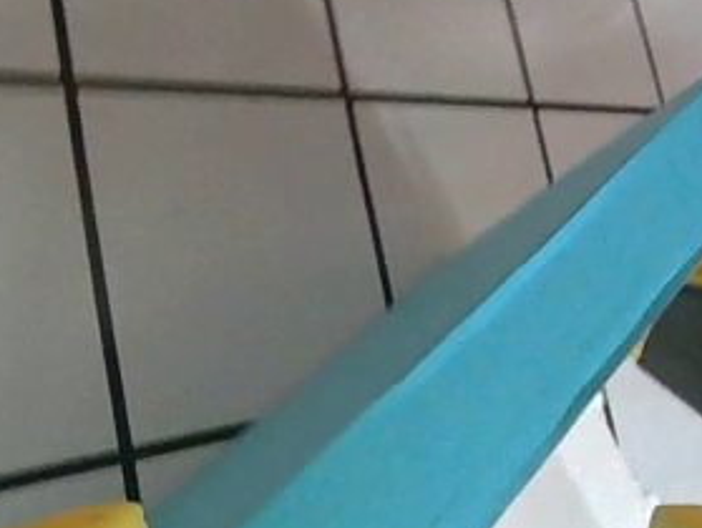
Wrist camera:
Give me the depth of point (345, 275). It's 12.5 in away.
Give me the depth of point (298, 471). It's 5.6 in away.
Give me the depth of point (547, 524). It's 13.8 in away.
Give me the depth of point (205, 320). It's 11.1 in away.
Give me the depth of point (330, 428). It's 6.0 in away.
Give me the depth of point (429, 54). It's 14.4 in away.
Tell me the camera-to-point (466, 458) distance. Around 6.0 in.
